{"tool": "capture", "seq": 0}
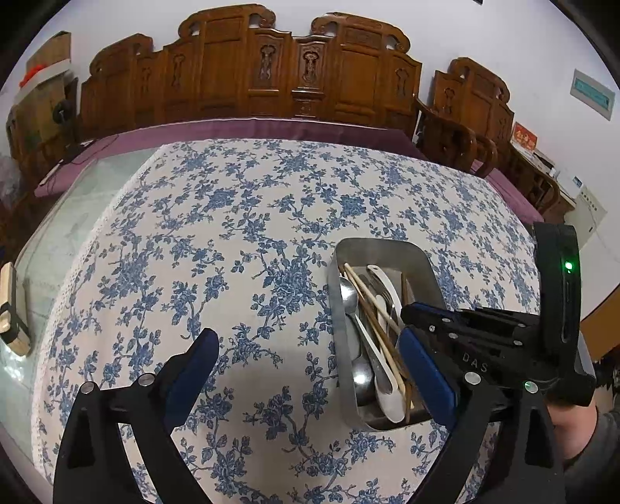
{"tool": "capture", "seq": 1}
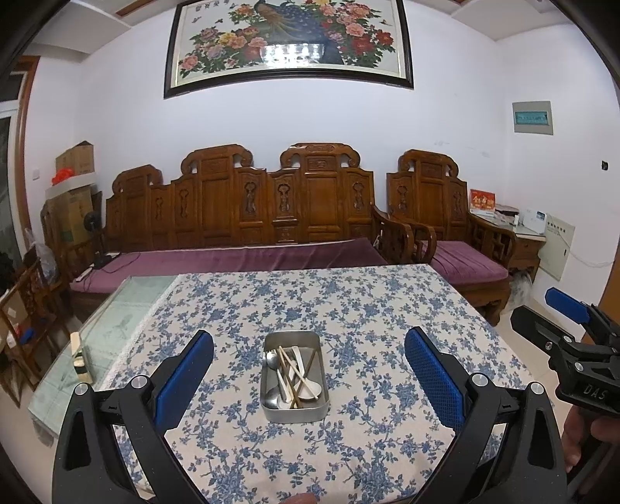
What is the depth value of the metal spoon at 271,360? 49.0cm
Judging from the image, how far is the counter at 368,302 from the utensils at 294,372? 35.3cm
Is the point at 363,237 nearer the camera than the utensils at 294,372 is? nope
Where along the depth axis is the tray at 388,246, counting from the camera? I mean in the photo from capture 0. 29.1cm
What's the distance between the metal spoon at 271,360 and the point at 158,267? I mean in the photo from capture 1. 111.8cm
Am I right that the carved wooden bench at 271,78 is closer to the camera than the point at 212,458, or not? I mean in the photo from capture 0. nope
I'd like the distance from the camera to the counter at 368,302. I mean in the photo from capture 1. 72.3cm
